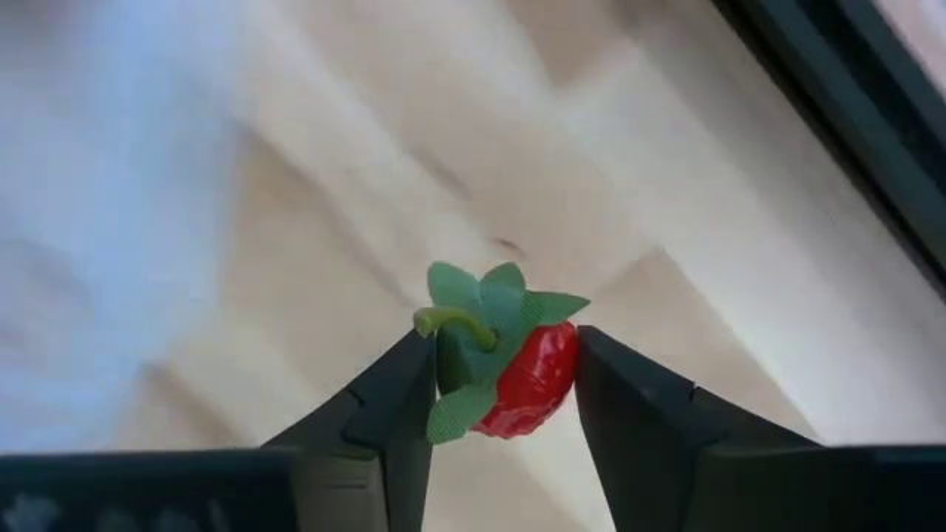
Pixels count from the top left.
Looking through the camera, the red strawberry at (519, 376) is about 9.7 centimeters away.
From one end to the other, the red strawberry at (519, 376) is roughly 2.9 centimeters.
